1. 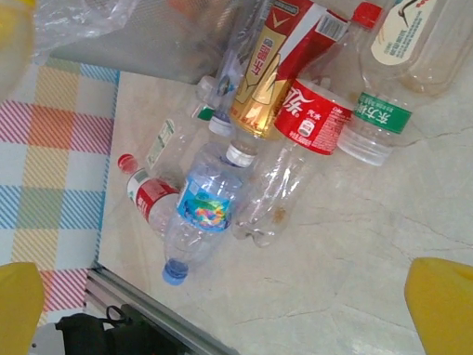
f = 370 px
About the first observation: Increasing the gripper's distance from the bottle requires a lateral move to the left.
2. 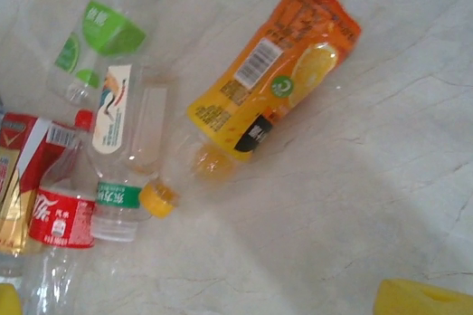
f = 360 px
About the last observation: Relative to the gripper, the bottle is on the left.
